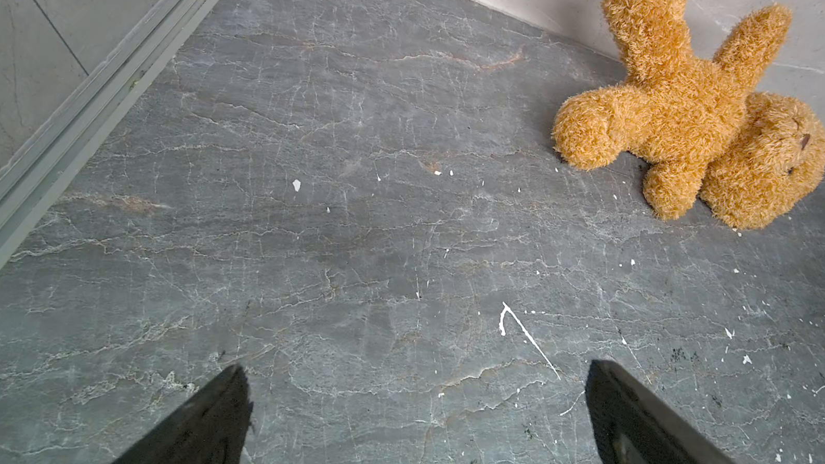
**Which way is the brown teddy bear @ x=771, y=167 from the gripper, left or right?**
right

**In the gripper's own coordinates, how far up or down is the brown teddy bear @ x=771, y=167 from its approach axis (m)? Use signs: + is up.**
-0.046

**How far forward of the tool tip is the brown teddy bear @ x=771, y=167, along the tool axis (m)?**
0.251

